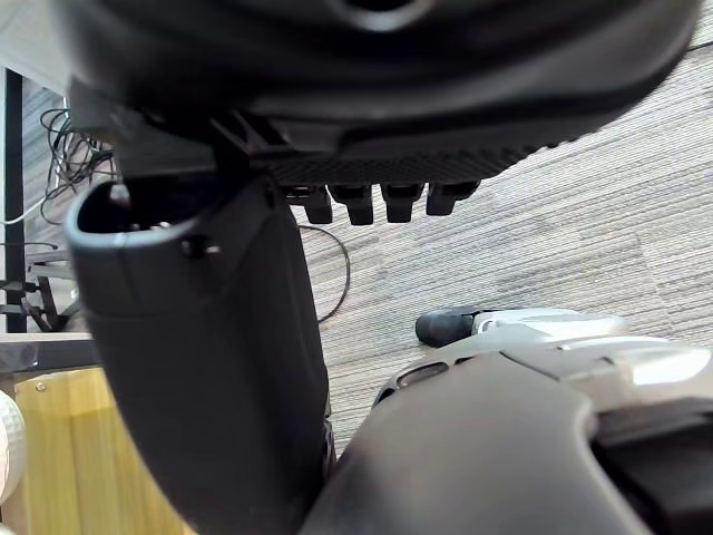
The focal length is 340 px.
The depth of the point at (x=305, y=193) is 8.6 cm.
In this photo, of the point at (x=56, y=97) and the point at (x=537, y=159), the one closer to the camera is the point at (x=537, y=159).
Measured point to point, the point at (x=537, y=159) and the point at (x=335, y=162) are 58.9 cm apart.
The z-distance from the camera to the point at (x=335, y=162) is 6.1 cm.
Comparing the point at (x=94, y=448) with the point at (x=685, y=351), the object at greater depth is the point at (x=94, y=448).
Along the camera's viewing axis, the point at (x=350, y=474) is 7.1 cm out.
